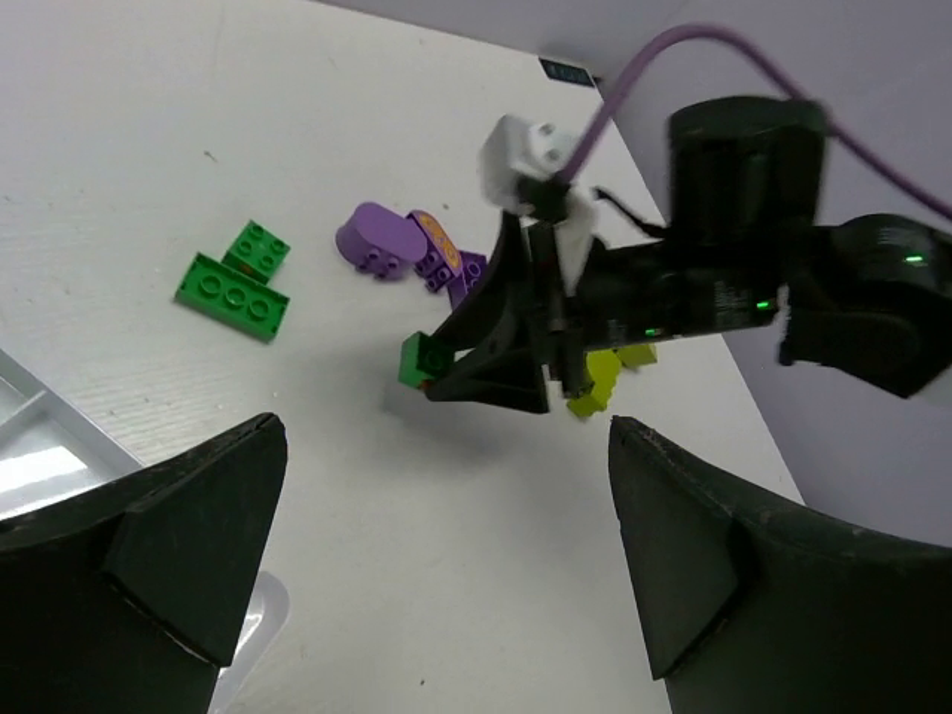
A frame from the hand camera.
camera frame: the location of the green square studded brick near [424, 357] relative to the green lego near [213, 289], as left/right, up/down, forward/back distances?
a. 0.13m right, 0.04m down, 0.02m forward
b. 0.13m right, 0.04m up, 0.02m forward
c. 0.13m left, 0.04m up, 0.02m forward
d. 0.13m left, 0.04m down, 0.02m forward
a
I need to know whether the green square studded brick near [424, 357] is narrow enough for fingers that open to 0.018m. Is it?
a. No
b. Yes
a
